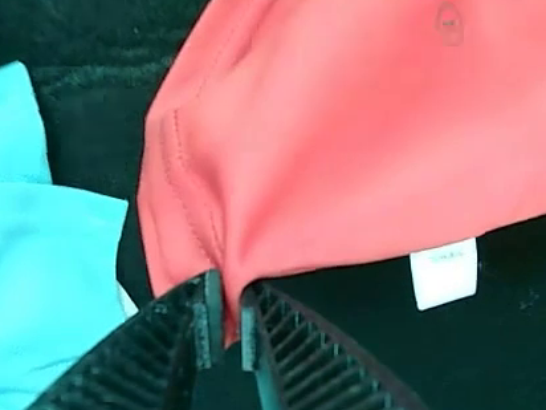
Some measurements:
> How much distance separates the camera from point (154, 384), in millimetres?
about 98 millimetres
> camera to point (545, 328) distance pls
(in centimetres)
about 24.2 centimetres
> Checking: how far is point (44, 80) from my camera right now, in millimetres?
about 231 millimetres
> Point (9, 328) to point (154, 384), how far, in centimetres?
about 14.4 centimetres
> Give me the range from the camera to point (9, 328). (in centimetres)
about 22.1 centimetres
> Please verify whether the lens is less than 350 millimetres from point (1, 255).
yes
